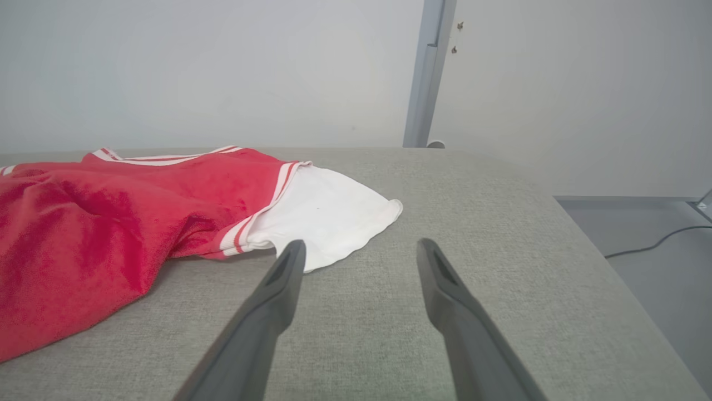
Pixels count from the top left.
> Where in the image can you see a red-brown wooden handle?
I can't tell, because I don't see any red-brown wooden handle.
> How far is the spot at pixel (194,68) located from the grey post seen at (426,73)? Round it. Tell me briefly.
About 14 in.
